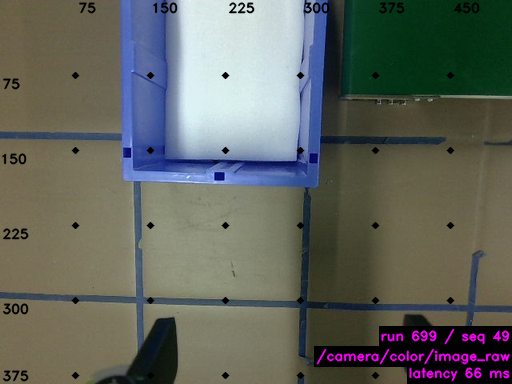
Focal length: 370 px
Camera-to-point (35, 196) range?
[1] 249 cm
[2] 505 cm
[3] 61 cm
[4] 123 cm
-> 3
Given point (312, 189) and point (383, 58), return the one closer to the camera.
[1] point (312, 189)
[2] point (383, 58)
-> 2
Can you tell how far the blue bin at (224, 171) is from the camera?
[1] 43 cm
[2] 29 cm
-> 1
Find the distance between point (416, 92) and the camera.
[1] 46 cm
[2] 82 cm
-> 1
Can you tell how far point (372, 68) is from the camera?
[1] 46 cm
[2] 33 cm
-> 1
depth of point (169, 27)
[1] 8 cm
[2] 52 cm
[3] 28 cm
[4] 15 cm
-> 2
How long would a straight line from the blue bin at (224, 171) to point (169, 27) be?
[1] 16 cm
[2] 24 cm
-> 2
